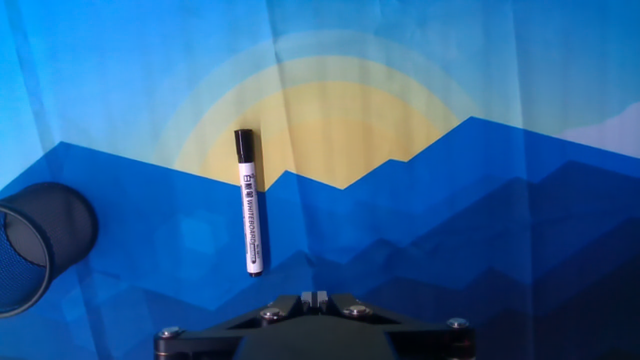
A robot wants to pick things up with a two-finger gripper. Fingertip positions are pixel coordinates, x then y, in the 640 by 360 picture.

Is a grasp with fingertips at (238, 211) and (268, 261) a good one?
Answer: No

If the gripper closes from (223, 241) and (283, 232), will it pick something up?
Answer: Yes

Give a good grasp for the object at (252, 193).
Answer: [[231, 204], [268, 201]]

